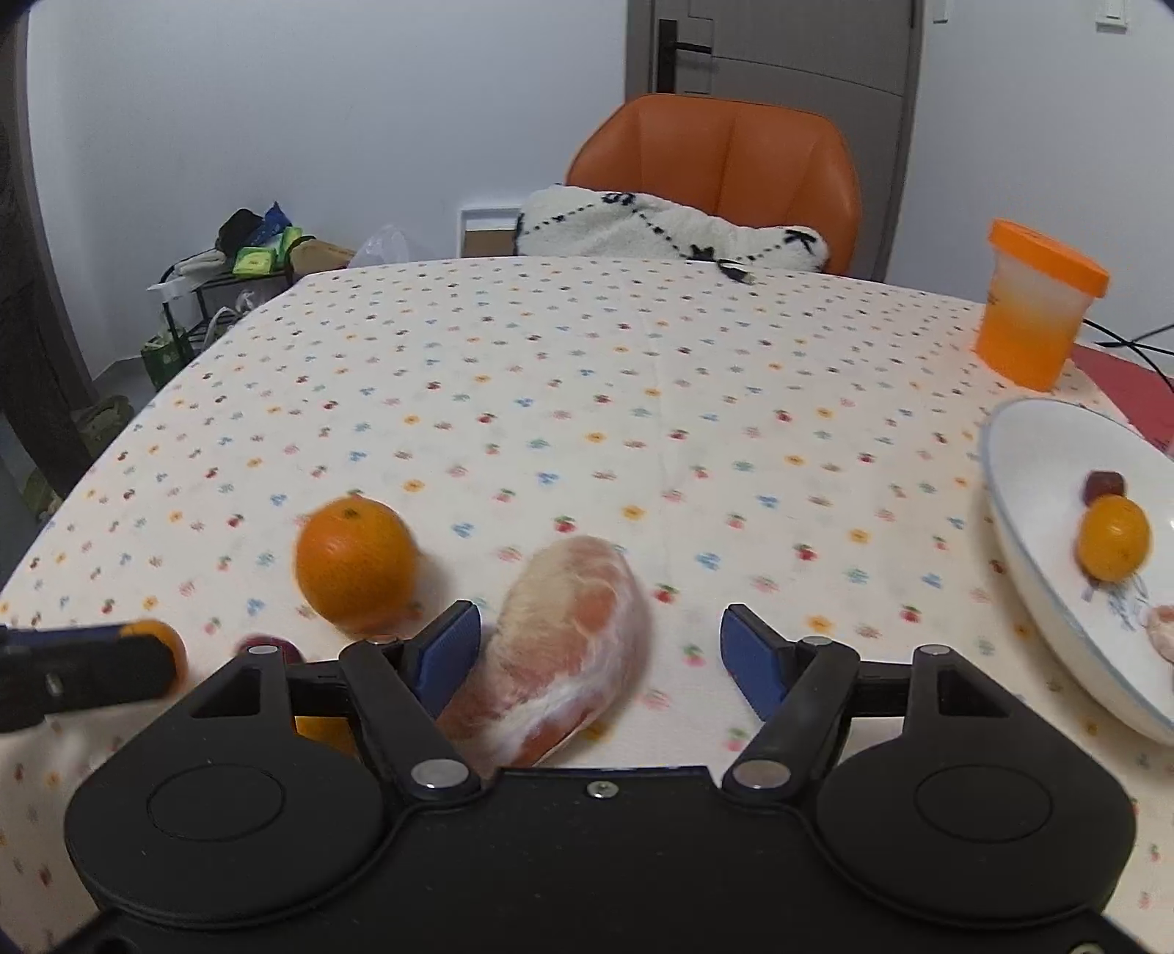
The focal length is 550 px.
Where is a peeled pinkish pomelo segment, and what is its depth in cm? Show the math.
Pixel: (564, 650)
Edges: (495, 631), (616, 697)
Apparent size = √((616 − 495)² + (697 − 631)²) = 138 px
Physical size ≈ 3.4 cm
Distance = focal length × physical size ÷ apparent size = 550 × 3.4 ÷ 138 = 13.6 cm
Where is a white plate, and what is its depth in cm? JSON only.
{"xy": [1041, 448], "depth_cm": 20.4}
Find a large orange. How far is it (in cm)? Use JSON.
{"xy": [356, 561], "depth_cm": 14.3}
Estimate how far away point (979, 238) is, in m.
1.02
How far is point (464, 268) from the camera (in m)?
0.42
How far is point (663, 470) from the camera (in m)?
0.22
